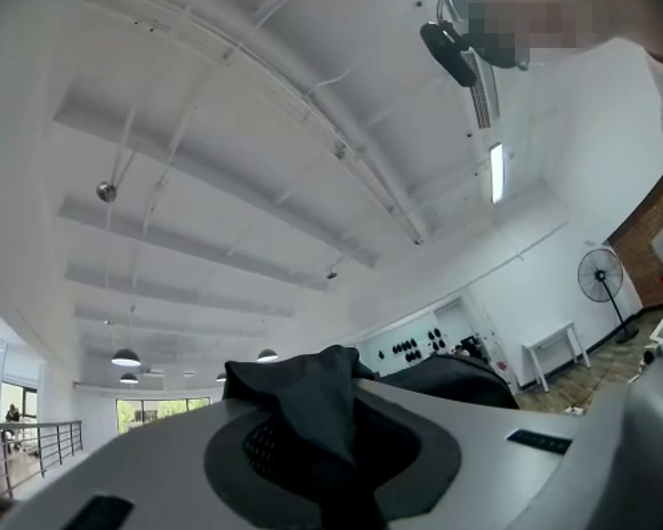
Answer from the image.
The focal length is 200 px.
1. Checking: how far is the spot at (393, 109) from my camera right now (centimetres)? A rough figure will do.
186 cm
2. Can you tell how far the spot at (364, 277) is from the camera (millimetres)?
4810 mm
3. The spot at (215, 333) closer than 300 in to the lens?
Yes
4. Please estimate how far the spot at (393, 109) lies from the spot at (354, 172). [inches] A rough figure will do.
33 in
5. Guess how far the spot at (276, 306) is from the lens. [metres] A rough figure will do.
5.47 m
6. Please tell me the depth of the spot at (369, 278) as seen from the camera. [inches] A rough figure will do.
186 in
